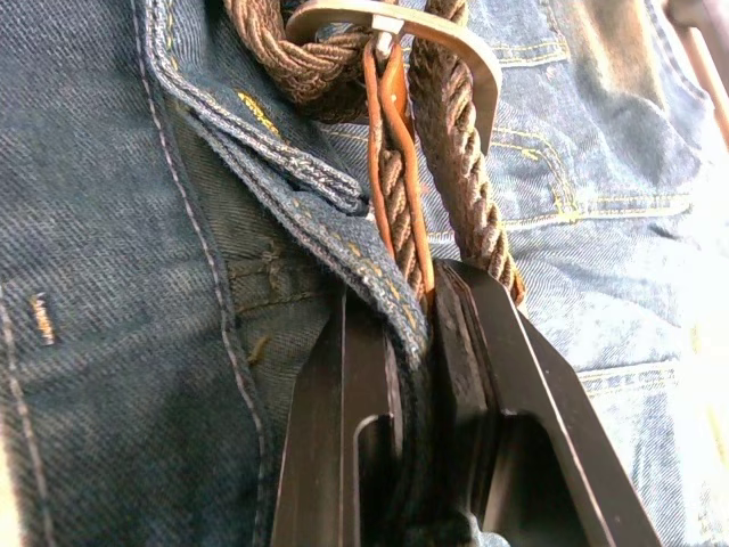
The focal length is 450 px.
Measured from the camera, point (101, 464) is 6.9 cm away.
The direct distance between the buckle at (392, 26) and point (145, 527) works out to 9.5 cm.
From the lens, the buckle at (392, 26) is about 8.3 cm away.
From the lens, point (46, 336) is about 7.0 cm away.
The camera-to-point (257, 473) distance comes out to 8.0 cm.
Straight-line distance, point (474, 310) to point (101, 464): 6.2 cm.
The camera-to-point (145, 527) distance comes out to 6.9 cm.
